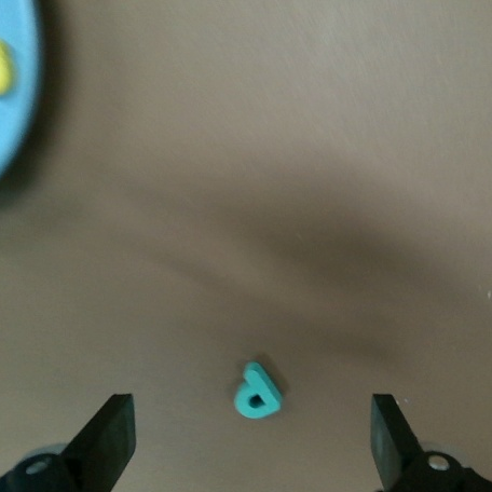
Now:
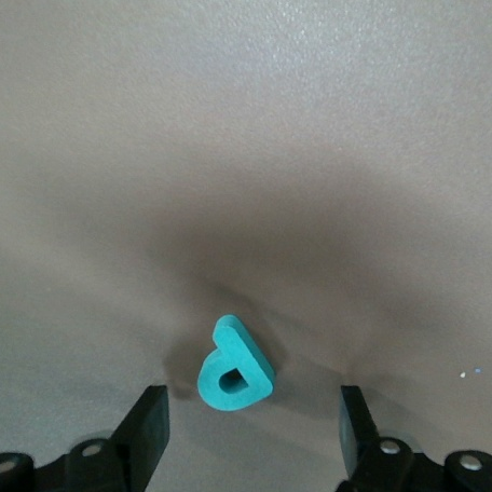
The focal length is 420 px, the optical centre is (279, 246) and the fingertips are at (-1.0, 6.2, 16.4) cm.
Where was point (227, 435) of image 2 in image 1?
[251, 432]
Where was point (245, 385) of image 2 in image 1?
[263, 404]
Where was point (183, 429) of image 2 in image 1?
[225, 427]
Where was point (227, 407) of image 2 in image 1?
[251, 415]
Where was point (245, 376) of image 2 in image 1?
[263, 399]
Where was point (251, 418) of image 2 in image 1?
[267, 422]
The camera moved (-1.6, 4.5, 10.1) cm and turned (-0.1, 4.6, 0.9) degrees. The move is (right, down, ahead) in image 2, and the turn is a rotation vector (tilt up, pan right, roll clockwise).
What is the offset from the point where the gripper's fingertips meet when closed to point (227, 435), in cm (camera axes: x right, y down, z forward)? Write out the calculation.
In image 1: (251, 432)
Lens distortion: small
With the camera's turn undone = (251, 432) rotated by (0.1, -4.6, -0.9) degrees = (220, 433)
Shift in x = 220 − 227 = -7 px, too small to triangulate
Depth ≈ 16.2 cm
Right of the camera = (x − centre x) × depth ÷ focal length = (227 − 279) × 16.2 ÷ 420 = -2.0 cm
Down from the camera = (y − centre y) × depth ÷ focal length = (435 − 246) × 16.2 ÷ 420 = 7.3 cm
From the fingertips = (right, down, depth) − fingertips = (-2.0, 7.3, 16.2) − (-1.0, 6.2, 16.4) = (-1.0, 1.1, -0.2) cm
Between the fingers? maybe
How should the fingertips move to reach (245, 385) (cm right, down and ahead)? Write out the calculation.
In image 1: (263, 404)
Lens distortion: small
With the camera's turn undone = (263, 404) rotated by (0.1, -4.6, -0.9) degrees = (232, 405)
Shift in y = 405 − 385 = 20 px
Pixels from centre = 405 − 246 = 159 px
Depth = (focal length × move down − pixels from centre × move ahead) ÷ shift = (420 × 4.5 − 159 × 10.1) ÷ 20 = (1890 − 1605.9) ÷ 20 = 284.1 ÷ 20 = 14.2 cm
Right of the camera = (x − centre x) × depth ÷ focal length = (245 − 279) × 14.2 ÷ 420 = -1.1 cm
Down from the camera = (y − centre y) × depth ÷ focal length = (385 − 246) × 14.2 ÷ 420 = 4.7 cm
From the fingertips = (right, down, depth) − fingertips = (-1.1, 4.7, 14.2) − (-1.0, 6.2, 16.4) = (-0.1, -1.5, -2.2) cm
Between the fingers? maybe
